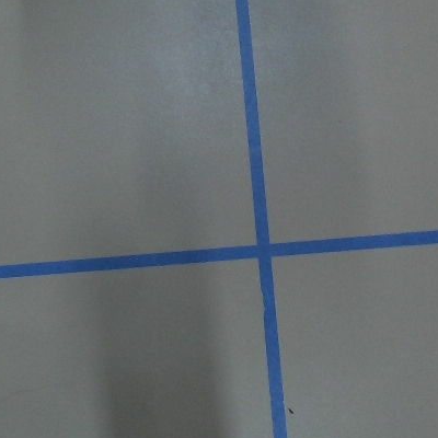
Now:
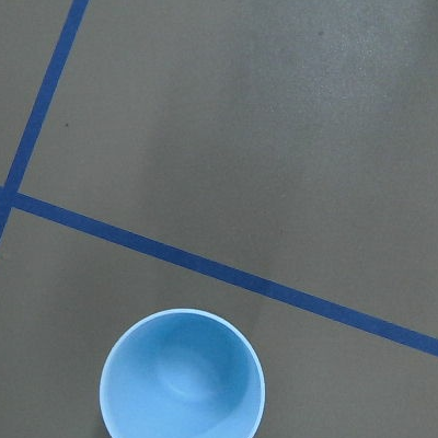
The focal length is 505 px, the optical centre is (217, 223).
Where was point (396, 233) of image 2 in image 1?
[60, 193]
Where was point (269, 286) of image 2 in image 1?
out of view
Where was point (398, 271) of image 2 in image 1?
[71, 219]
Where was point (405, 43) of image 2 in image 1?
[16, 59]
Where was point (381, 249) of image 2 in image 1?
[53, 209]
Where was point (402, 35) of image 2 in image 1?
[12, 54]
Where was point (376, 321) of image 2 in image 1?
[69, 262]
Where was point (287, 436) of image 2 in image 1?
[38, 375]
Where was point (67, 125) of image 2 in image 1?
out of view
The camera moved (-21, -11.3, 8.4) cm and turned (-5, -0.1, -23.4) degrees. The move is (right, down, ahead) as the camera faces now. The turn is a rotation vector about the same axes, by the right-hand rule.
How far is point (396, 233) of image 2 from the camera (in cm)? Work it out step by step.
Same point in image 1: (60, 193)
Lens distortion: small
Corrected for the turn = (60, 193) rotated by (5, 0.1, 23.4) degrees = (93, 89)
Disparity in x = 93 - 396 = -303 px
Pixels from centre = 93 - 217 = -124 px
Depth = (focal length × move right - pixels from centre × move ahead) / disparity = (505 × (-21) - (-124) × 8.4) / (-303) = (-10605 - (-1041.6)) / (-303) = -9563.4 / (-303) = 31.6 cm
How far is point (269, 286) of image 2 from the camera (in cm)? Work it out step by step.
Same point in image 1: out of view, so can't triangulate
Depth by eye ≈ 31.7 cm
